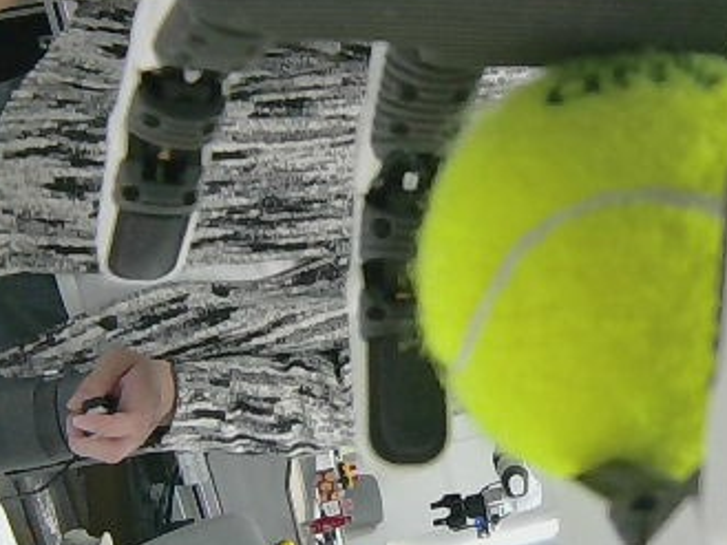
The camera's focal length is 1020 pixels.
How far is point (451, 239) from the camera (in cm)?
10.9
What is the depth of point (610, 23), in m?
0.100
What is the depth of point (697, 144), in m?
0.100
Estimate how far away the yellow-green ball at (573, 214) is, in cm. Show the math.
Actual size: about 4.3 cm
Edges: (552, 472), (586, 63)
Size in pixels = sqrt((586 - 552)^2 + (472 - 63)^2) = 410 px
Distance from the camera = focal length * actual size / size in pixels = 1020 * 4.3 / 410 = 10.7 cm
